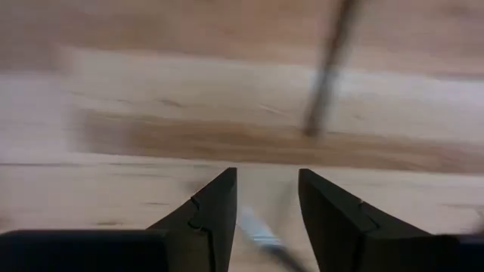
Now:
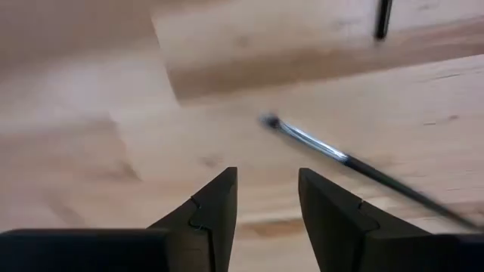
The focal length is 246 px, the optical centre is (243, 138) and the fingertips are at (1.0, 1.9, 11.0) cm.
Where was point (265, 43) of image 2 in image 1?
[194, 110]
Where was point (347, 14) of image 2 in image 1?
[279, 104]
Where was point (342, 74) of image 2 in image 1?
[269, 160]
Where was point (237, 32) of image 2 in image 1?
[164, 93]
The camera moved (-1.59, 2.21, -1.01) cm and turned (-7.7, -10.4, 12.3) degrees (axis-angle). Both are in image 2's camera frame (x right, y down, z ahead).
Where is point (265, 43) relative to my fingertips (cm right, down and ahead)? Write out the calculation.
Same point in image 1: (194, 110)
Lens distortion: small
Corrected for the turn = (194, 110) rotated by (7.7, 10.4, -12.3) degrees = (230, 83)
Shift in y = 83 − 43 = 40 px
Pixels from centre = 83 − 138 = -55 px
Depth = (focal length × move down − pixels from centre × move ahead) ÷ shift = (246 × 2.21 − (-55) × (-1.01)) ÷ 40 = (543.66 − 55.55) ÷ 40 = 488.11 ÷ 40 = 12.2 cm
Right of the camera = (x − centre x) × depth ÷ focal length = (265 − 243) × 12.2 ÷ 246 = 1.1 cm
Down from the camera = (y − centre y) × depth ÷ focal length = (43 − 138) × 12.2 ÷ 246 = -4.7 cm
Offset = (right, down, depth) − fingertips = (1.1, -4.7, 12.2) − (1.0, 1.9, 11.0) = (0.1, -6.6, 1.2) cm
Between the fingers? no
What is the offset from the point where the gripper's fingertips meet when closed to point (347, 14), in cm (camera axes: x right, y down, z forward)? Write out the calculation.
Same point in image 1: (279, 104)
Lens distortion: small
Corrected for the turn = (279, 104) rotated by (7.7, 10.4, -12.3) degrees = (315, 55)
Shift in y = 55 − 14 = 41 px
Pixels from centre = 55 − 138 = -83 px
Depth = (focal length × move down − pixels from centre × move ahead) ÷ shift = (246 × 2.21 − (-83) × (-1.01)) ÷ 41 = (543.66 − 83.83) ÷ 41 = 459.83 ÷ 41 = 11.2 cm
Right of the camera = (x − centre x) × depth ÷ focal length = (347 − 243) × 11.2 ÷ 246 = 4.7 cm
Down from the camera = (y − centre y) × depth ÷ focal length = (14 − 138) × 11.2 ÷ 246 = -5.6 cm
Offset = (right, down, depth) − fingertips = (4.7, -5.6, 11.2) − (1.0, 1.9, 11.0) = (3.7, -7.5, 0.2) cm
Between the fingers? no
